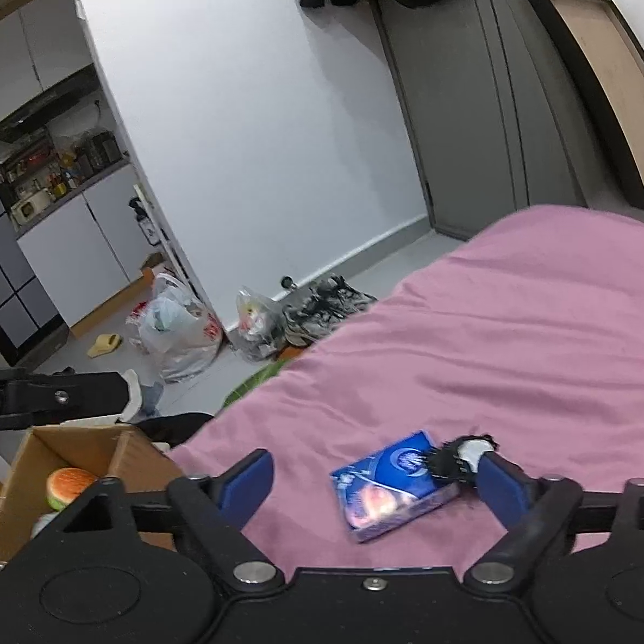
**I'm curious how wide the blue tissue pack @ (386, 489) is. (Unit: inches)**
2.4 in

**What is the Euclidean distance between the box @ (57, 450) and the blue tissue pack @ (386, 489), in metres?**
0.311 m

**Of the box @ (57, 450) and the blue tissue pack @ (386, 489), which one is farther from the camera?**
the box

